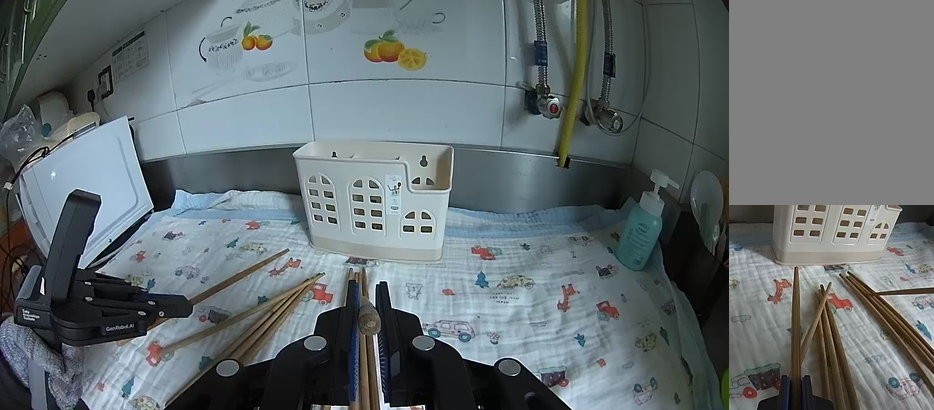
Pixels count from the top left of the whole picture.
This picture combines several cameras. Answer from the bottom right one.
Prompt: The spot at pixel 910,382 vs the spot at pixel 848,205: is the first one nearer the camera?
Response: Yes.

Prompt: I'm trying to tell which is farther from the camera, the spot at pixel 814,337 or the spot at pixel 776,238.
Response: The spot at pixel 776,238 is more distant.

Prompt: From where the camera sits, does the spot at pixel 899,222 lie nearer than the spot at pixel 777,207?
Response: No.

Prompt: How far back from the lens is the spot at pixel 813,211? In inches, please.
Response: About 9.6 in from the camera.

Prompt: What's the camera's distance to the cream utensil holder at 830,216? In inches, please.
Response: About 10.1 in.

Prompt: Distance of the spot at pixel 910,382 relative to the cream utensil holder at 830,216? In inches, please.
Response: Just about 8.8 in.

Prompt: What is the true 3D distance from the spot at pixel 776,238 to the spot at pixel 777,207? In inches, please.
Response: I'd say 1.9 in.

